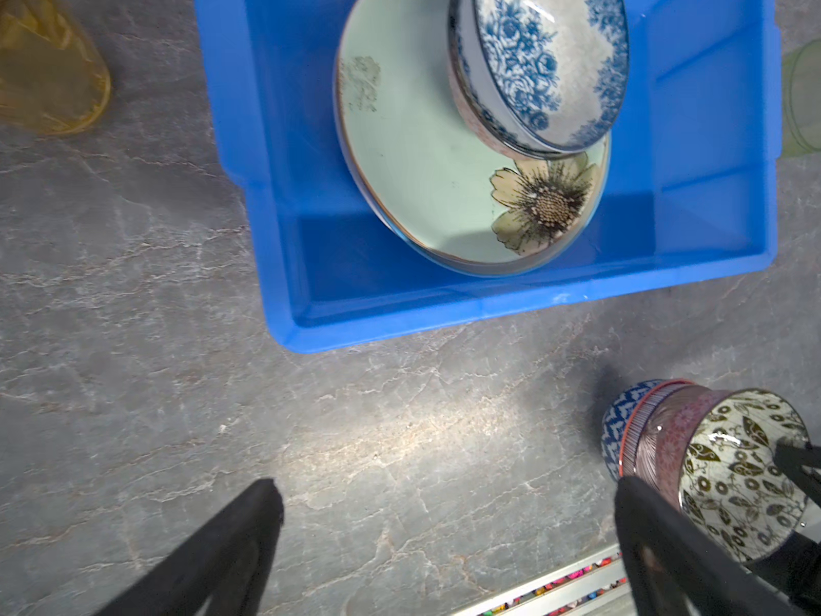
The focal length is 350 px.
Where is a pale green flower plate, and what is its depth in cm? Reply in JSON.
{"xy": [490, 214], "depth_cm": 25.5}
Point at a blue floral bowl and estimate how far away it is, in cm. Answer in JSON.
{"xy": [538, 54], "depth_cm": 23.1}
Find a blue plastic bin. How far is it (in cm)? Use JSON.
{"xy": [682, 225], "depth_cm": 32.5}
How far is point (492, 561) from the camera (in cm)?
32.2
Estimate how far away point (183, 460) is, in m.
0.238
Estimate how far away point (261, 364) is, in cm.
25.0
